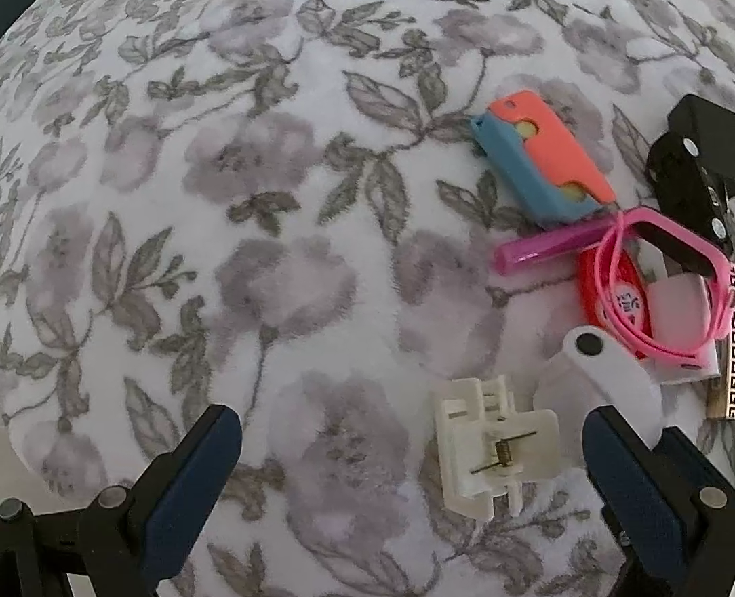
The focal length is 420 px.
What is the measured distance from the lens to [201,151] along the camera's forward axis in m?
0.207

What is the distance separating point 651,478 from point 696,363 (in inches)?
2.81

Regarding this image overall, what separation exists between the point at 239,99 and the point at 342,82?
0.061 m

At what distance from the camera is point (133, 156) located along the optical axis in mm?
213

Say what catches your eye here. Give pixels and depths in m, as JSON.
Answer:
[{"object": "cream plastic clip", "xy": [496, 453], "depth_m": 0.118}, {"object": "floral blanket", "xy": [194, 206], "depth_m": 0.198}]

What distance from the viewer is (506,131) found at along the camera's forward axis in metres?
0.172

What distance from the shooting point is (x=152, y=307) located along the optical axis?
18.7cm

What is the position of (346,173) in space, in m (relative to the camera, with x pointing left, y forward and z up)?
(0.011, 0.193, 0.059)

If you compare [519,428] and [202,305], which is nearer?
[519,428]

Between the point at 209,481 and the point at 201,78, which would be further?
the point at 201,78

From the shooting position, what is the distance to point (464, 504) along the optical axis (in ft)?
0.435

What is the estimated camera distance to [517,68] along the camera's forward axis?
0.672ft

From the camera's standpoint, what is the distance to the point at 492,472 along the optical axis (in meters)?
0.117

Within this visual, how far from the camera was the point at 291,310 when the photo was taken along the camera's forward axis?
179 mm

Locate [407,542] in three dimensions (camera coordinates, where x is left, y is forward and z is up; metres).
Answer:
(-0.014, 0.150, -0.100)

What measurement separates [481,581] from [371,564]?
4.7 cm

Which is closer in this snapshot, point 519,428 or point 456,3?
point 519,428

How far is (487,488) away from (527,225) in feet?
0.388
